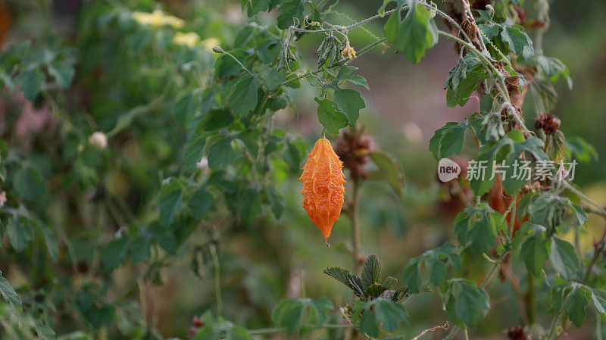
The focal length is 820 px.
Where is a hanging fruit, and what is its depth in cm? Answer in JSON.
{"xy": [323, 186], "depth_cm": 55.5}
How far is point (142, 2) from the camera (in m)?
0.860
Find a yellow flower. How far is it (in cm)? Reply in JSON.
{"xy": [157, 19], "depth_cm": 78.8}
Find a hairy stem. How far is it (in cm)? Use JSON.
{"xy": [355, 225], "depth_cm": 73.0}
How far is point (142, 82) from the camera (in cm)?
87.6
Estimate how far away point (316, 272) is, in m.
1.023
